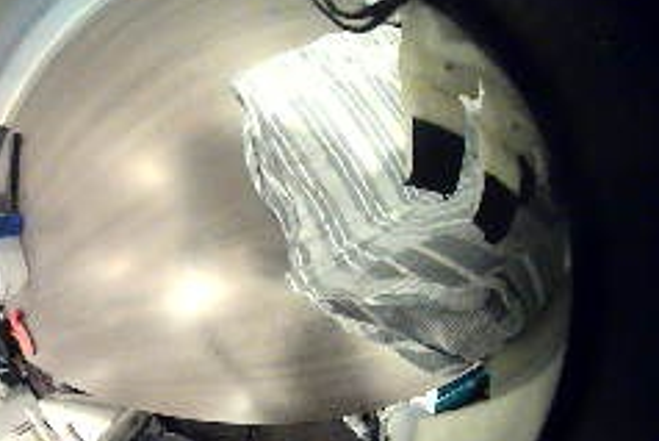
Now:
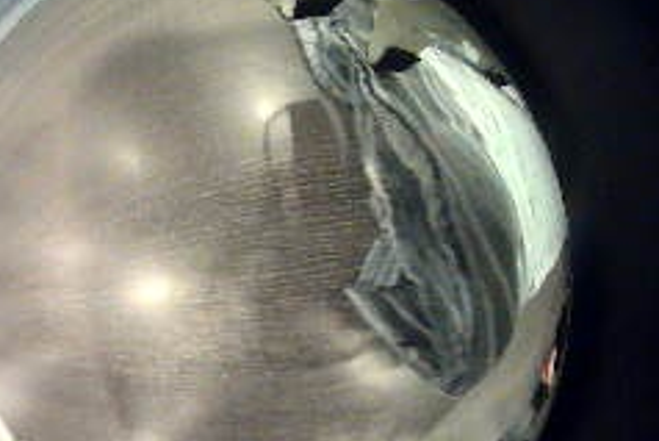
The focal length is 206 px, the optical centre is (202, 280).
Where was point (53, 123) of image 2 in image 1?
[220, 155]
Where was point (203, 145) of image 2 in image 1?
[317, 172]
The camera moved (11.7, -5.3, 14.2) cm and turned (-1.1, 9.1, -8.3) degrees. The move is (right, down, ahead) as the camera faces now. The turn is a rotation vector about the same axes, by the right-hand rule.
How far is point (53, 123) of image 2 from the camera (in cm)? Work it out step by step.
In image 1: (220, 155)
Lens distortion: too large to triangulate
Depth: about 10.6 cm
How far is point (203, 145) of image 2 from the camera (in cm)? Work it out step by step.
In image 1: (317, 172)
Lens distortion: too large to triangulate
Depth: about 8.2 cm
